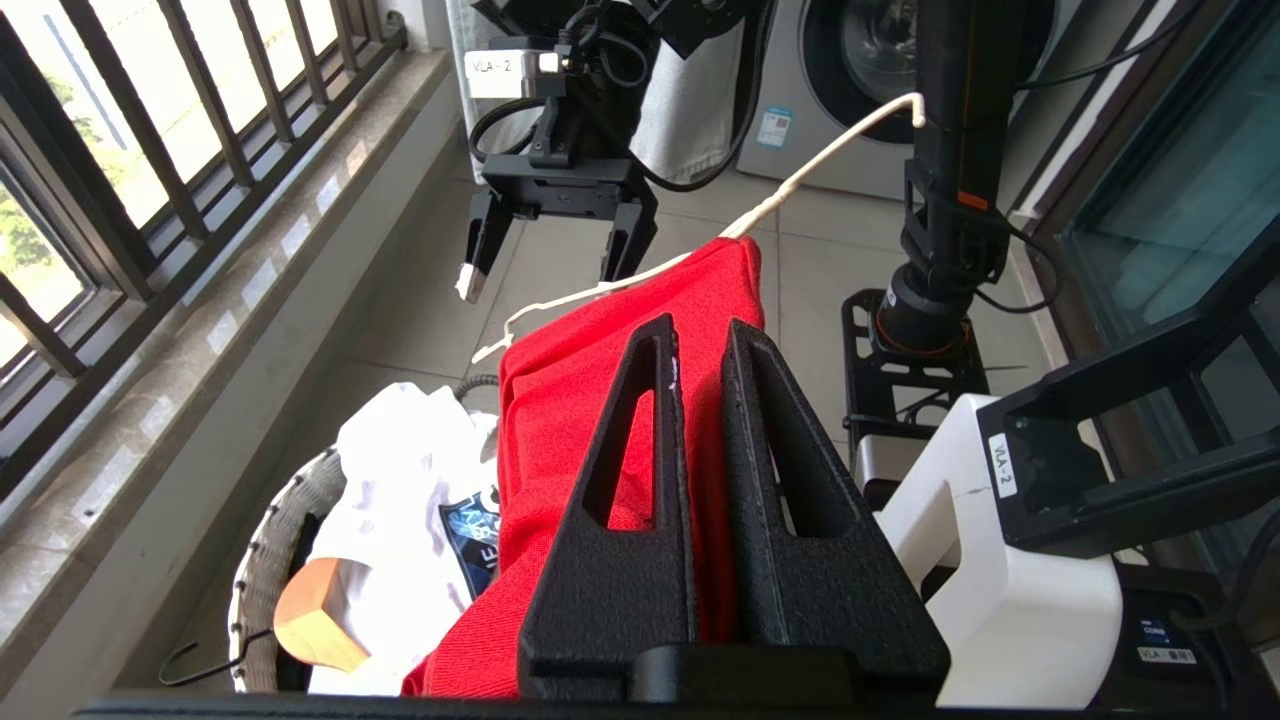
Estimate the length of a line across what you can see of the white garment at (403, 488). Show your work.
Actual span ≈ 31.8 cm
Edge pixels: (403, 383), (403, 677)
Apparent span = 677 - 383 = 294 px
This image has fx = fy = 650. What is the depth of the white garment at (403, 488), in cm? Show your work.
Depth = focal length · actual span / apparent span = 650 · 31.8 / 294 = 70.3 cm
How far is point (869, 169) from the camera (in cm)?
161.6
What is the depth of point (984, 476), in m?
0.376
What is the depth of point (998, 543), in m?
0.351
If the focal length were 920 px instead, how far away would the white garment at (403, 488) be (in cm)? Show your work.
Depth = focal length · actual span / apparent span = 920 · 31.8 / 294 = 99.5 cm
